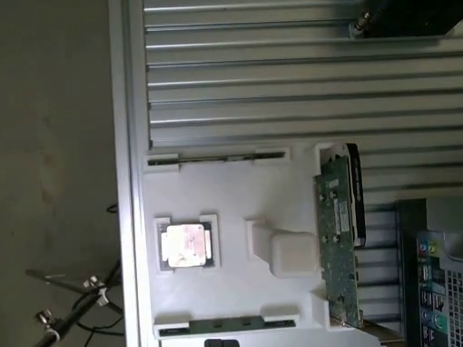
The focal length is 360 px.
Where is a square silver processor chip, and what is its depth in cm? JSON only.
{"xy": [187, 247], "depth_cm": 35.8}
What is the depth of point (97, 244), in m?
1.226
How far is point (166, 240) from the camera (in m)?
0.359
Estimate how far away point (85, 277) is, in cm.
122.8
